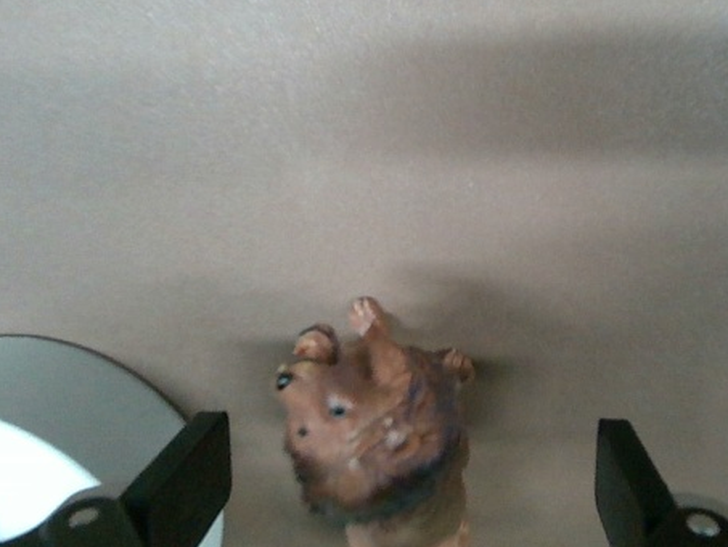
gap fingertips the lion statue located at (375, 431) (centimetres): 6.1
